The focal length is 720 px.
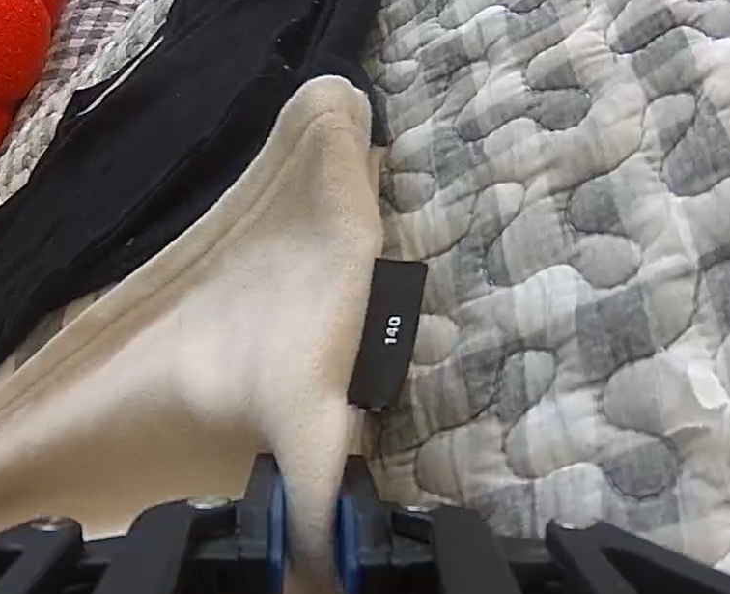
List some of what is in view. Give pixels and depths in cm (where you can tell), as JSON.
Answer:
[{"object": "black size tag", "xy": [391, 334]}, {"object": "cream garment", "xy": [201, 334], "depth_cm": 19.8}]

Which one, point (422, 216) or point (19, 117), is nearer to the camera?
point (422, 216)

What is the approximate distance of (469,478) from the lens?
0.518ft

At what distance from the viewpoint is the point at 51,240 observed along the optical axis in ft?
1.25

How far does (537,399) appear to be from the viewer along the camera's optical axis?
6.08 inches

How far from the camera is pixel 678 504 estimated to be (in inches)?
4.81

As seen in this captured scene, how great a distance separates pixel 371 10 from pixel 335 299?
13.1 centimetres

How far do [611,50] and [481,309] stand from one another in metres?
0.08

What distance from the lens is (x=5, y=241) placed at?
0.45m

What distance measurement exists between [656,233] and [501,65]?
78 millimetres

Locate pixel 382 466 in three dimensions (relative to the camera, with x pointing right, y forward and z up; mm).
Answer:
(5, 176, -42)

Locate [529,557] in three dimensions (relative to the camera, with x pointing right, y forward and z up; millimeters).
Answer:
(21, 85, -33)

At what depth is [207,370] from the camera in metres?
0.19

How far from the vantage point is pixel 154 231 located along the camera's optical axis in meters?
0.28

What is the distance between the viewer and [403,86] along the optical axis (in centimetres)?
22.7

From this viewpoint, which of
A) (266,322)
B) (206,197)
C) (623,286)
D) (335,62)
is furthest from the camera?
(206,197)

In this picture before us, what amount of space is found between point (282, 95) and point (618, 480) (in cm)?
16.6

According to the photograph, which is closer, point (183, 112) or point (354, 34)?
point (354, 34)
